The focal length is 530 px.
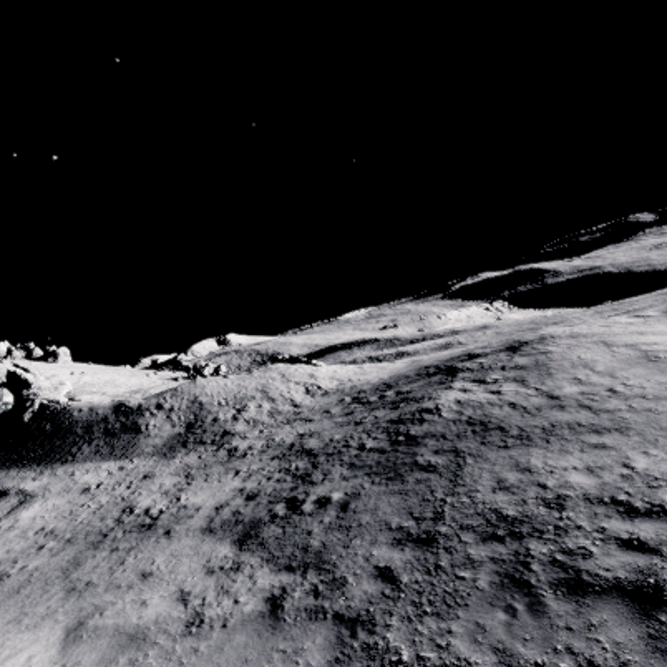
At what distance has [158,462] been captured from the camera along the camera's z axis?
26.2m

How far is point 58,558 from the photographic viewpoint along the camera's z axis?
653 inches

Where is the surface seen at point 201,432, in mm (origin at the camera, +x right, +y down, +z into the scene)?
(-6579, 5037, 29116)

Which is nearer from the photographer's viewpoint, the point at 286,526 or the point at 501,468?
the point at 501,468

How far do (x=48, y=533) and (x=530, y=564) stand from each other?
1705 centimetres

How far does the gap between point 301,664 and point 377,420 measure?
1195 cm

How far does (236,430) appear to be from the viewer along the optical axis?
27574 millimetres

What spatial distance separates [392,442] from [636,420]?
6914 mm

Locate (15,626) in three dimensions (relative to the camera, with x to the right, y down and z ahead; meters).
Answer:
(-6.28, 5.86, 12.20)

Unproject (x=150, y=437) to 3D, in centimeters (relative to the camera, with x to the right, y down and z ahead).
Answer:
(-940, 538, 3006)

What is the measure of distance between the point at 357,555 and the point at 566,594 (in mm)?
4128

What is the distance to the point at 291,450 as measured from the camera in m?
20.5

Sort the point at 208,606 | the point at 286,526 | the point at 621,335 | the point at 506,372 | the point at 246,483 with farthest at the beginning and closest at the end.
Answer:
the point at 621,335
the point at 506,372
the point at 246,483
the point at 286,526
the point at 208,606

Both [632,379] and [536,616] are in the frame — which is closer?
[536,616]

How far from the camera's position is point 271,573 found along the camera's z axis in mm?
10926

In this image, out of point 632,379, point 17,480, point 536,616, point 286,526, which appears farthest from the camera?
point 17,480

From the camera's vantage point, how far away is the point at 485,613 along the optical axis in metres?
7.60

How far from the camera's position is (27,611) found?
42.3ft

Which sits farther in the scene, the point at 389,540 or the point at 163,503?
the point at 163,503

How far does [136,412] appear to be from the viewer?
33.8 m

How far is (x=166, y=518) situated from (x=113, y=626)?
6.37 m

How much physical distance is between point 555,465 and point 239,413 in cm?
2151

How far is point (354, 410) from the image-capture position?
23924 mm
